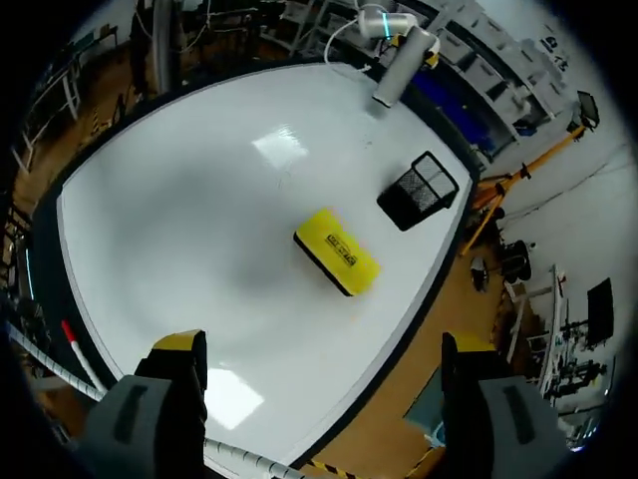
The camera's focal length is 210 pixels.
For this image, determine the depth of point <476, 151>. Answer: ~135cm
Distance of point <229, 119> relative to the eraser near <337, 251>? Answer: ~29cm
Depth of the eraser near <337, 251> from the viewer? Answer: ~25cm
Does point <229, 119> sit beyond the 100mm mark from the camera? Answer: yes
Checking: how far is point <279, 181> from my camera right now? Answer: ~28cm
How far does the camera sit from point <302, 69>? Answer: ~42cm
